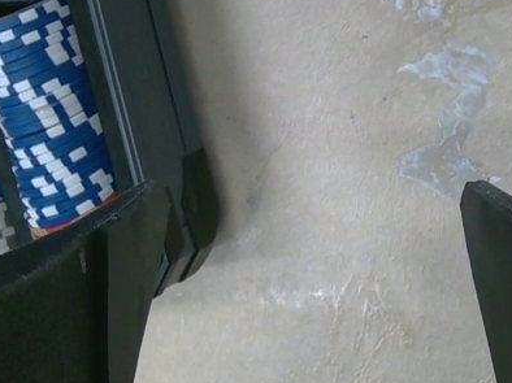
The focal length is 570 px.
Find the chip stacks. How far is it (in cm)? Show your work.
Position in the image: (38, 126)
Edges: (1, 129), (93, 102)
Apparent size = sqrt((93 - 1)^2 + (129 - 102)^2) = 96 px
Actual size: about 3.3 cm
Distance = focal length * actual size / apparent size = 570 * 3.3 / 96 = 19.6 cm
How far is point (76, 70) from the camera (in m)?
0.198
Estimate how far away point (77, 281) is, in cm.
9.4
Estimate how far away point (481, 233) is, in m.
0.133
